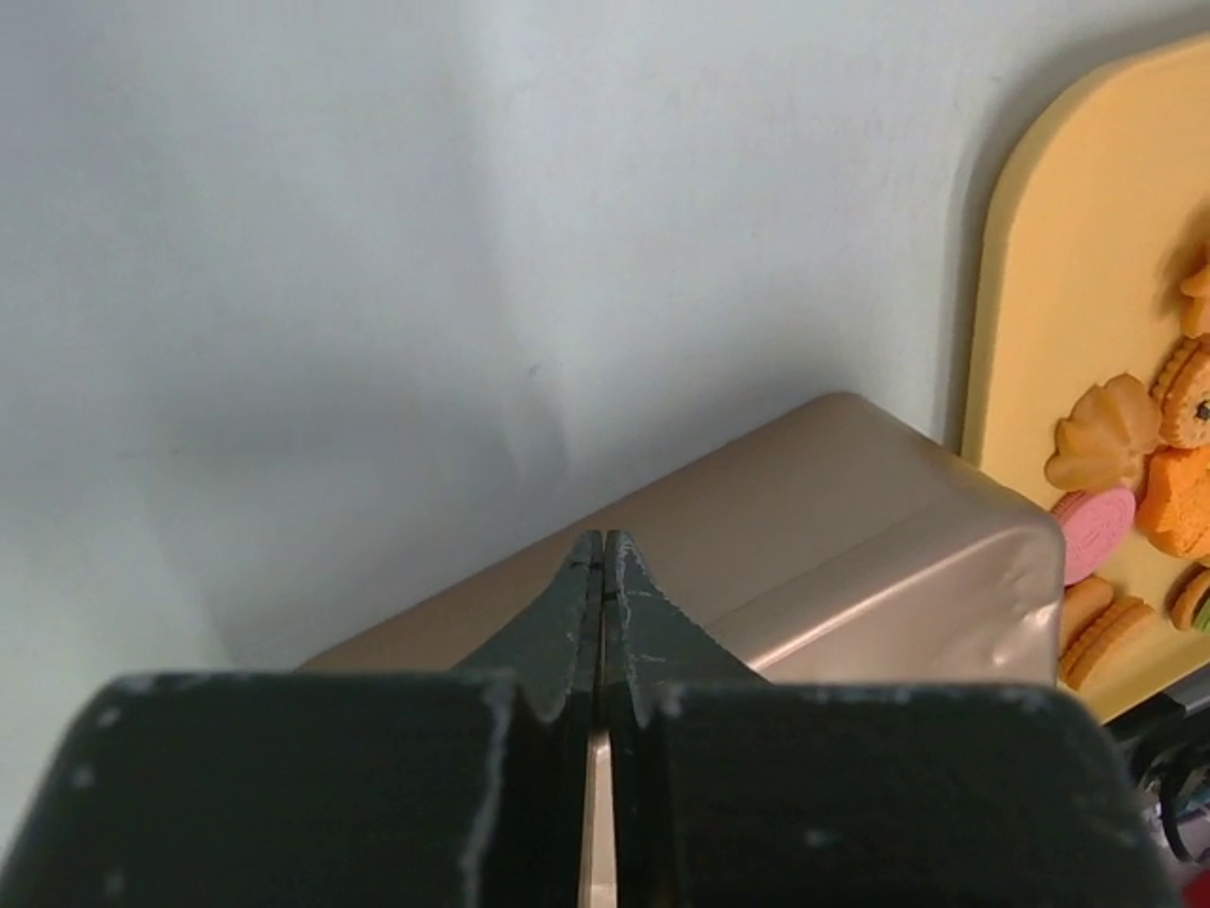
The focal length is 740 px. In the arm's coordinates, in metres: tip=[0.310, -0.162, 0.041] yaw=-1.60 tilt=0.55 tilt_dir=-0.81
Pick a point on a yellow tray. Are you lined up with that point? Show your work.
Yellow tray: pixel (1099, 218)
Spot straight below the gripper: (553, 480)
Error right in the picture ~ 0.158 m
Error up in the picture ~ 0.048 m
Picture right, in the arm's axes = (cos(yaw), sin(yaw)) = (cos(-1.60), sin(-1.60)) = (-0.029, -1.000)
Picture up, in the arm's axes = (-sin(yaw), cos(yaw)) = (1.000, -0.029)
Move = error right * picture right + error up * picture up = 0.158 * (-0.029, -1.000) + 0.048 * (1.000, -0.029) = (0.043, -0.159) m
New position = tip + move = (0.310, -0.162) + (0.043, -0.159) = (0.353, -0.321) m
Length of the move = sqrt(0.043**2 + (-0.159)**2) = 0.165 m
Lined up (within 0.02 m)? 0.165 >= 0.02, so no
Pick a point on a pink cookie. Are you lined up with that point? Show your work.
Pink cookie: pixel (1093, 521)
Spot straight below the gripper: (553, 480)
Error right in the picture ~ 0.203 m
Error up in the picture ~ -0.062 m
Picture right, in the arm's axes = (cos(yaw), sin(yaw)) = (cos(-1.60), sin(-1.60)) = (-0.029, -1.000)
Picture up, in the arm's axes = (-sin(yaw), cos(yaw)) = (1.000, -0.029)
Move = error right * picture right + error up * picture up = 0.203 * (-0.029, -1.000) + (-0.062) * (1.000, -0.029) = (-0.068, -0.201) m
New position = tip + move = (0.310, -0.162) + (-0.068, -0.201) = (0.242, -0.363) m
Length of the move = sqrt((-0.068)**2 + (-0.201)**2) = 0.212 m
Lined up (within 0.02 m)? 0.212 >= 0.02, so no
